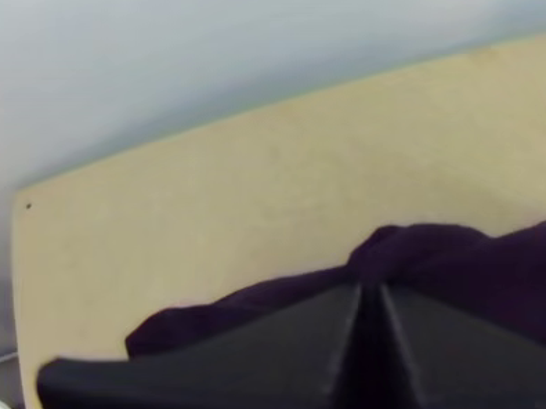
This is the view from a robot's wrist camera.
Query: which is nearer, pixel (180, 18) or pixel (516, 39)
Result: pixel (180, 18)
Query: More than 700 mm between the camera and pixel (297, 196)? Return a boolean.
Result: false
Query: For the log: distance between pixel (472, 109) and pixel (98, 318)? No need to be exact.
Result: 444 mm
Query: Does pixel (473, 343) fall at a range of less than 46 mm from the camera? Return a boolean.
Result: false
